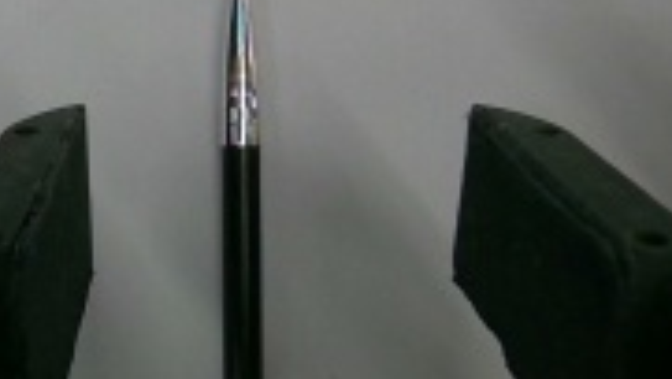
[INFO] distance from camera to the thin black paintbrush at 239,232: 4.9 in
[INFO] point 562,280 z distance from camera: 3.2 in
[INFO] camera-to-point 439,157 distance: 5.3 in
